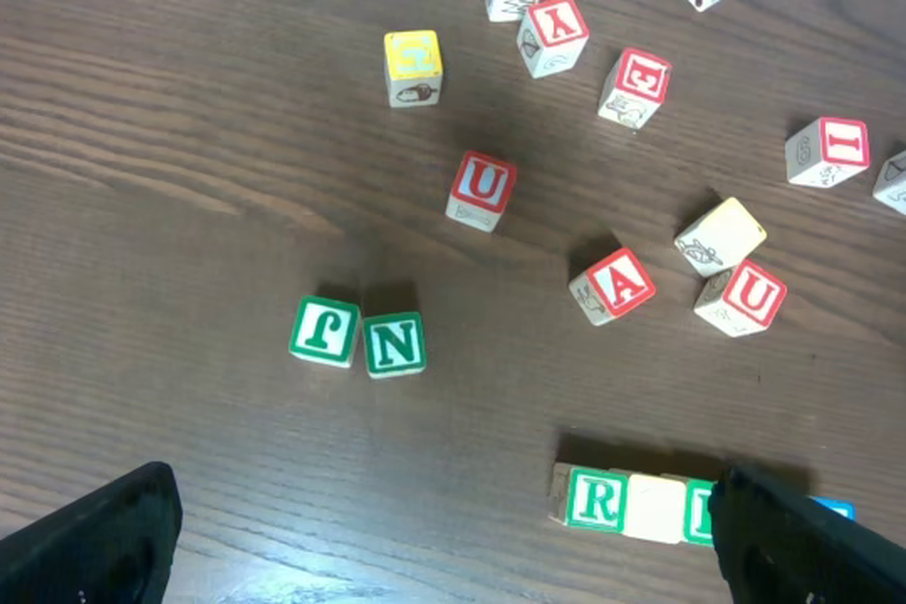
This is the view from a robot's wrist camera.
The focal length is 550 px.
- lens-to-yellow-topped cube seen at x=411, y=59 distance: 306 mm
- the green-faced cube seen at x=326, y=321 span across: 30 mm
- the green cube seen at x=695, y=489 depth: 273 mm
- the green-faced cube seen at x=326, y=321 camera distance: 273 mm
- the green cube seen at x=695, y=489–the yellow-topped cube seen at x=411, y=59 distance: 274 mm
